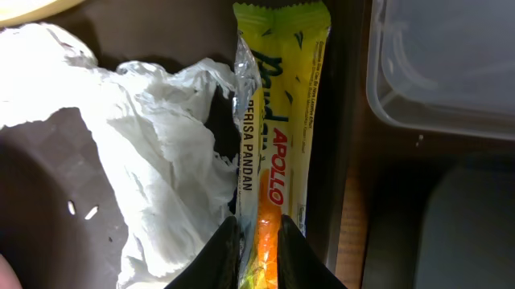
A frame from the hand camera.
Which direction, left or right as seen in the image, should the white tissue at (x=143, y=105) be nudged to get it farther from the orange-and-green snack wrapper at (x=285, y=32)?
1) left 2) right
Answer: 1
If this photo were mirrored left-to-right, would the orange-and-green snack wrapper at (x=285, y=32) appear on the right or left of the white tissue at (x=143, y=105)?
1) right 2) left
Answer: 2
